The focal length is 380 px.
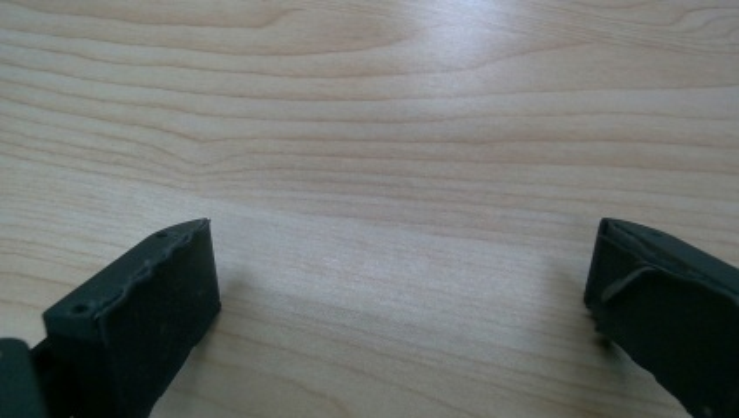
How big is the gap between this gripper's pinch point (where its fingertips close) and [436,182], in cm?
2.0

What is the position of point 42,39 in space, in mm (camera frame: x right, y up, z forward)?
(-123, 65, 142)

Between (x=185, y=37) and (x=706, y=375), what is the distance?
0.17 meters

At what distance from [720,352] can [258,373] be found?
0.09m

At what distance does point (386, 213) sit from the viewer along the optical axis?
108mm

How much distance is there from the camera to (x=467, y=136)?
0.393 ft

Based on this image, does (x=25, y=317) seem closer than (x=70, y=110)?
Yes

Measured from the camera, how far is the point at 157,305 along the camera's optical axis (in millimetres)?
66

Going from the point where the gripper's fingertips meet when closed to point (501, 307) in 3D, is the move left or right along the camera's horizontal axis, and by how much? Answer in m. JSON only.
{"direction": "right", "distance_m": 0.025}

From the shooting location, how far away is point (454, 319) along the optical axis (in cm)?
9.5

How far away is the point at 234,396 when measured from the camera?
3.45 inches

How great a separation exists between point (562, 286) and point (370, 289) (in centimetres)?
5.0

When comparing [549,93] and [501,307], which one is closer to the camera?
[501,307]

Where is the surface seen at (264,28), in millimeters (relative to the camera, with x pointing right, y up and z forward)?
(-39, 69, 143)

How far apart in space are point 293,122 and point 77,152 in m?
0.07

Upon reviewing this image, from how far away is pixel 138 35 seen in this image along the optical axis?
0.467 ft

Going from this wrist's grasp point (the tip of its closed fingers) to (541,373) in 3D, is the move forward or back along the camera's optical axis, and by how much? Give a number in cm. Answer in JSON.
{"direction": "back", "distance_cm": 2.3}

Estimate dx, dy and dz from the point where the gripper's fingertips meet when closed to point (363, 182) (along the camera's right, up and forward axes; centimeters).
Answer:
(-1.0, 1.7, 0.0)

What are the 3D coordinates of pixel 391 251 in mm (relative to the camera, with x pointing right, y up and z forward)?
(6, -11, 103)

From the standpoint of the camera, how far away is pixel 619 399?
8.7 cm

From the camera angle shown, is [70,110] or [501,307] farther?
[70,110]

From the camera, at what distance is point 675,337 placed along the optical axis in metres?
0.07

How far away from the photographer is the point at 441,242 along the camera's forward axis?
0.10 m

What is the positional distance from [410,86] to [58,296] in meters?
0.12

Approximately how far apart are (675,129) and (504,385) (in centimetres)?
10.0
